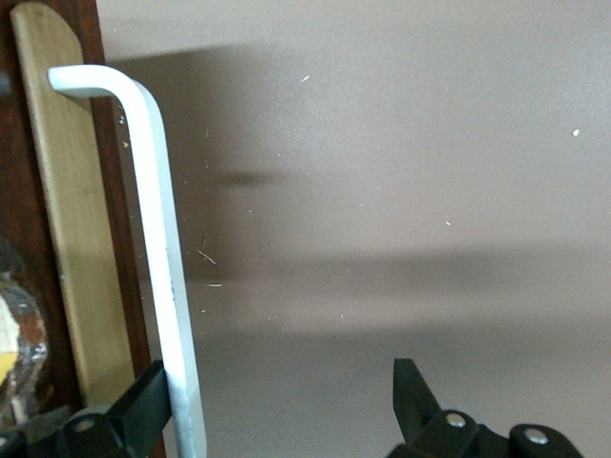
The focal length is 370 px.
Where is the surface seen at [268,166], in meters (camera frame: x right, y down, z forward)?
(-0.029, -0.049, 0.270)

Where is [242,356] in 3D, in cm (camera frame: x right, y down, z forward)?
(-5.3, 9.9, 29.6)

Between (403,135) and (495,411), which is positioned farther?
(495,411)

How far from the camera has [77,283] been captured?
13.8cm

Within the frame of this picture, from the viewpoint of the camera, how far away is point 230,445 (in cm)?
30.9

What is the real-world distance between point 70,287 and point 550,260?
11.44 inches

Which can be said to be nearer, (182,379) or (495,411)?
(182,379)

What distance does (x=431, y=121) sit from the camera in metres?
0.256

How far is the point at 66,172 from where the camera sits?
138 millimetres

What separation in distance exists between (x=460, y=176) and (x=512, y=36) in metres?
0.096

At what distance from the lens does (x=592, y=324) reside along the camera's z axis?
267 millimetres

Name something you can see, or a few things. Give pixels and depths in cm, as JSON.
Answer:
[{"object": "white handle", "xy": [158, 239], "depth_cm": 13.1}]

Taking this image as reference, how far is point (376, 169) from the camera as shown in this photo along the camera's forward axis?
264 millimetres

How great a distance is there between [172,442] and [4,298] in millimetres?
154

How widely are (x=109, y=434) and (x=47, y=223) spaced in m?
0.078

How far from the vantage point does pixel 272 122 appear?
0.265 metres

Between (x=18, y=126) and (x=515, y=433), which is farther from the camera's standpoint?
(x=18, y=126)

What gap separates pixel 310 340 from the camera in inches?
11.36
